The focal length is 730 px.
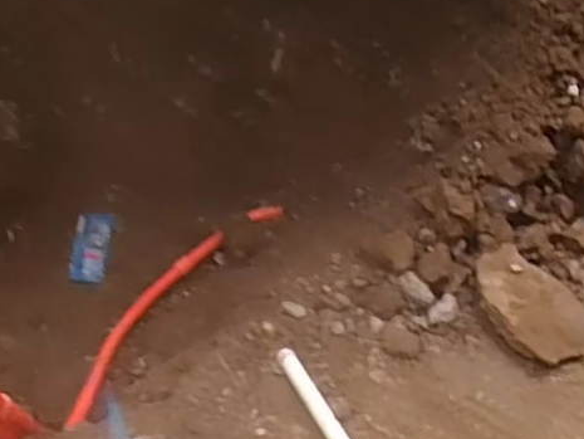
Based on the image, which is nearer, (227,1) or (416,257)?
(416,257)

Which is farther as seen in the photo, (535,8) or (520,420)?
(535,8)

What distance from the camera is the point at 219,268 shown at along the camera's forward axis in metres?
1.137

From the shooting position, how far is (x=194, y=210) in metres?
1.166

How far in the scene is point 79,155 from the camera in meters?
1.156

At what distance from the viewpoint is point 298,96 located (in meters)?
1.139

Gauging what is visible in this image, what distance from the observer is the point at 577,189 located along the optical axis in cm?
95.1

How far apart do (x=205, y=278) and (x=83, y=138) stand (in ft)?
0.980

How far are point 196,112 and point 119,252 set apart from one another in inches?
10.01

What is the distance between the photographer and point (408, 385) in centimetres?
84.5

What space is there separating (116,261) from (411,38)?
0.569 meters

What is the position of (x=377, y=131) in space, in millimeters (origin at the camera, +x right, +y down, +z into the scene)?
(130, -135, 1120)

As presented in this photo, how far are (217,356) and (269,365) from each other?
66 millimetres

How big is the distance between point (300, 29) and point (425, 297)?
1.538ft

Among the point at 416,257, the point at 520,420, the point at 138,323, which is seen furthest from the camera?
the point at 138,323

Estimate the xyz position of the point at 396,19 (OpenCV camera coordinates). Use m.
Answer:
(0.153, -0.295, 1.077)

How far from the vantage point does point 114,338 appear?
1.071m

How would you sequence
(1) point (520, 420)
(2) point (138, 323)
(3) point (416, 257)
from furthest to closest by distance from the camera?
1. (2) point (138, 323)
2. (3) point (416, 257)
3. (1) point (520, 420)

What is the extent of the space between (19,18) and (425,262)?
2.385 feet

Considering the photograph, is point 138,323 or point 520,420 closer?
point 520,420

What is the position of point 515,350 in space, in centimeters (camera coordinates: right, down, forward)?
(25.6, 15.0, 84.5)

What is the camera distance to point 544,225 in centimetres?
94.9

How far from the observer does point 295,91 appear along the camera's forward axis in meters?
1.137
